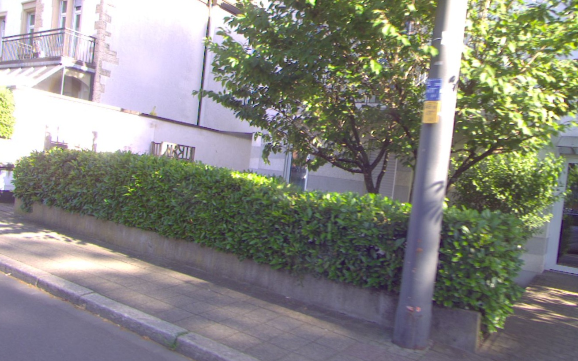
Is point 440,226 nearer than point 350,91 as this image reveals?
Yes

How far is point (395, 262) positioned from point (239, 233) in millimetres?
2097

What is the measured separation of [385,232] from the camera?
4.34 meters

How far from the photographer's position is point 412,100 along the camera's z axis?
5.68m

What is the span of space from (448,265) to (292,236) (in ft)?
5.89

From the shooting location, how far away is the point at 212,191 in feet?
19.1

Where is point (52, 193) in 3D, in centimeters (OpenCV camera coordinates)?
(-425, 24, 846)

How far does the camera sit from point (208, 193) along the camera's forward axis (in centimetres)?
587

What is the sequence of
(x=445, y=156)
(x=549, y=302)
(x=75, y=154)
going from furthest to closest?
(x=75, y=154)
(x=549, y=302)
(x=445, y=156)

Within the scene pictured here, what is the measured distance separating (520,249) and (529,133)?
3.96 feet

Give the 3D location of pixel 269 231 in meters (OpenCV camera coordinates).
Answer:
(-0.22, 0.59, 5.26)

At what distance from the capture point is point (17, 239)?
7335 millimetres

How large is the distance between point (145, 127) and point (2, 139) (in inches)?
154

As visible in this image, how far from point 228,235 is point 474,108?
129 inches

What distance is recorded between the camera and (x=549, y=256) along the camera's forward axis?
7.54 meters

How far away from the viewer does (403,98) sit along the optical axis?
248 inches

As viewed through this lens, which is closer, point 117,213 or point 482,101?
point 482,101

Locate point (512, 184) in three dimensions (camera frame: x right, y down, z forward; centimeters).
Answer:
(324, 5, 601)

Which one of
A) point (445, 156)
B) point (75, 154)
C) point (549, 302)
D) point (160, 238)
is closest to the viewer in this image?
point (445, 156)

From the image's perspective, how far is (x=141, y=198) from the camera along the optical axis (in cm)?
677

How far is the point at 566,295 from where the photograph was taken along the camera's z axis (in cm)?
590

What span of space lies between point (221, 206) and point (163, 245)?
139 cm

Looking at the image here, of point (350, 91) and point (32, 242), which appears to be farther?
point (32, 242)
